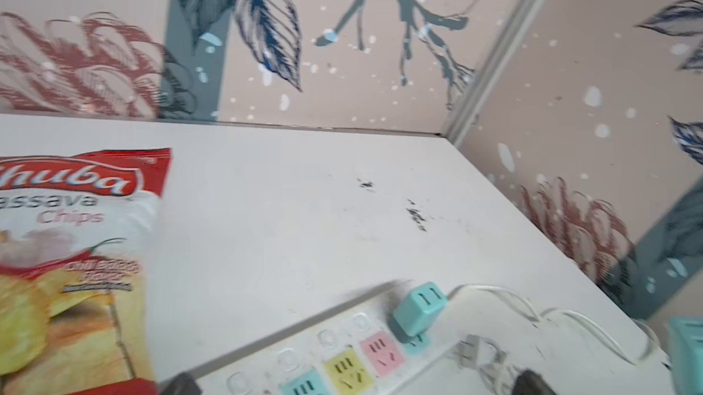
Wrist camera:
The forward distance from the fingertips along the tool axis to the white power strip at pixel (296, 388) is 13 cm.
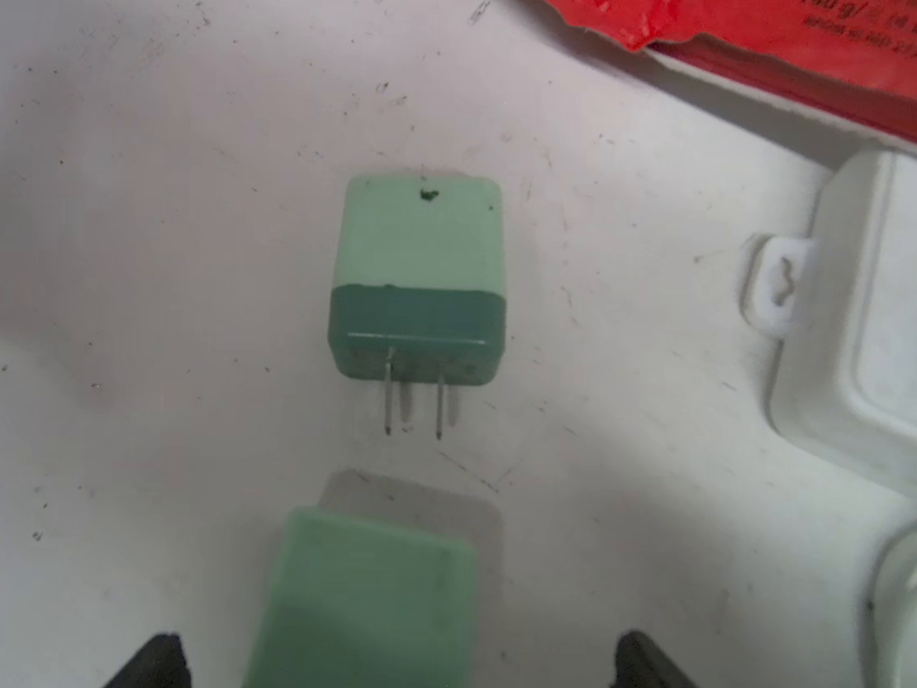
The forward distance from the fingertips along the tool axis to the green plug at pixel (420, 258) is 6 cm.
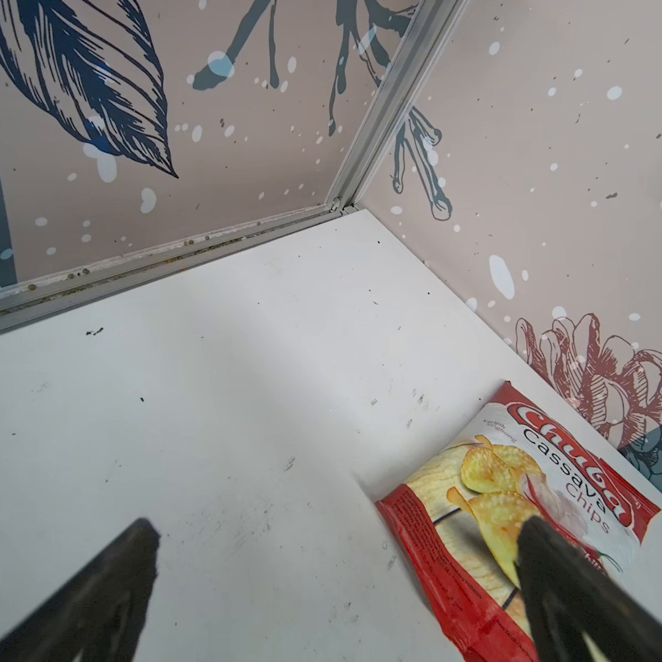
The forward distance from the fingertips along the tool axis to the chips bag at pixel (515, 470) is 17 cm.
